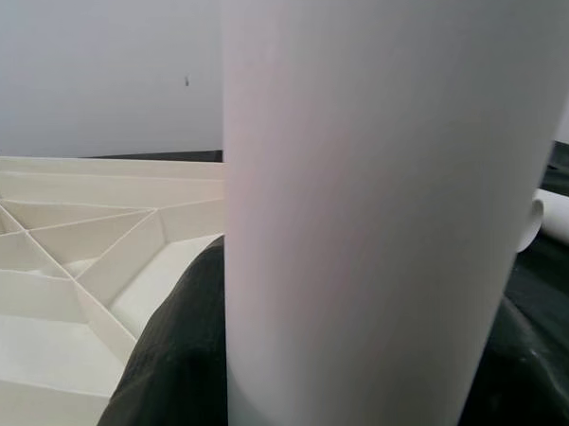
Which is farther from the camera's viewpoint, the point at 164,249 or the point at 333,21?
the point at 164,249

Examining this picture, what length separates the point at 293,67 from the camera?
46 mm

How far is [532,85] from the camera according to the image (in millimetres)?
46

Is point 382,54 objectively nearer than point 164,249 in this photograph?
Yes

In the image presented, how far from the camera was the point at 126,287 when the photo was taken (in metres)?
0.25

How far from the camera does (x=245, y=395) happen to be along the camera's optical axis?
5.8 cm

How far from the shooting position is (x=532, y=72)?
45 mm

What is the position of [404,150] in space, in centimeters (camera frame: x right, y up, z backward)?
(1.5, 0.8, -4.6)

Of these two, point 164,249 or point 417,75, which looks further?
point 164,249

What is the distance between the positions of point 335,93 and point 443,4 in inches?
0.58

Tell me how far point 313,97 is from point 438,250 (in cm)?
2.7

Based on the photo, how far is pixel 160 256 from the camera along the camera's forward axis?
0.931ft

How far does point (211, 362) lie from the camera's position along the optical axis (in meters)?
0.06

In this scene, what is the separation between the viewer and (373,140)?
4.6cm

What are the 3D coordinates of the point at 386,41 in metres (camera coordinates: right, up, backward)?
(0.011, 0.019, -0.042)

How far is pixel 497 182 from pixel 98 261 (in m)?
0.24

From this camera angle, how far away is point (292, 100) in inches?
1.87

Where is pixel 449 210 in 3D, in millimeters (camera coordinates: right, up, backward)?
(22, 0, -50)
